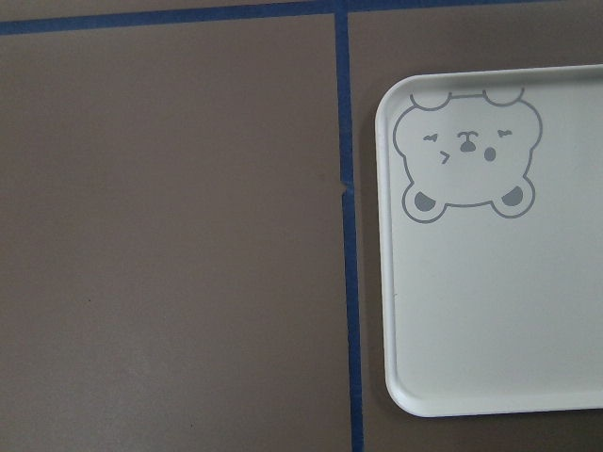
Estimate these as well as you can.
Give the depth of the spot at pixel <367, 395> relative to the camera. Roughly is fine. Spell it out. Fourteen inches
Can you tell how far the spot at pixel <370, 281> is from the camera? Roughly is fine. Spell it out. Fourteen inches
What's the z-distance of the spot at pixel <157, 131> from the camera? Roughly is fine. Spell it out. Thirteen inches
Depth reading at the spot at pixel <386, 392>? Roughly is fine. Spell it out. Fourteen inches
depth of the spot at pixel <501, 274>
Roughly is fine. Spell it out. Fourteen inches
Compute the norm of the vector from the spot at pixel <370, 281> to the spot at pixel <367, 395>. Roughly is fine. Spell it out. Four inches
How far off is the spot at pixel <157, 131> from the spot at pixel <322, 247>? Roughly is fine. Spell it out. Six inches
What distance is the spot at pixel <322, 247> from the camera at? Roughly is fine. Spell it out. Fourteen inches
